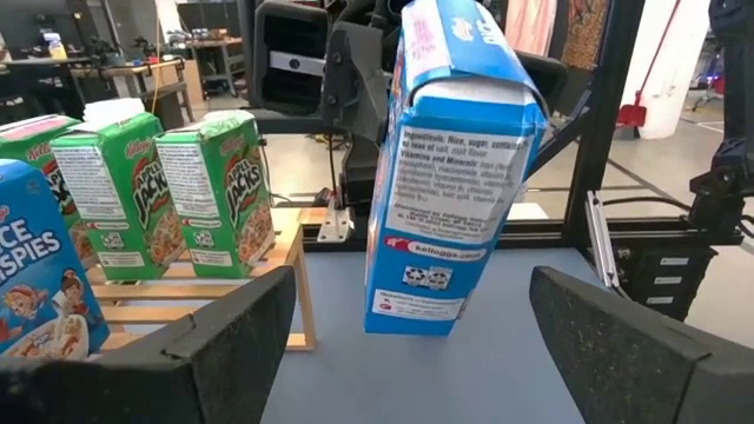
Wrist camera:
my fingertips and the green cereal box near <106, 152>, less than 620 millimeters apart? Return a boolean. True
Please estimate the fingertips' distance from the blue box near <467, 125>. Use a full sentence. Measured from the fingertips, the blue box near <467, 125> is 0.047 meters away.
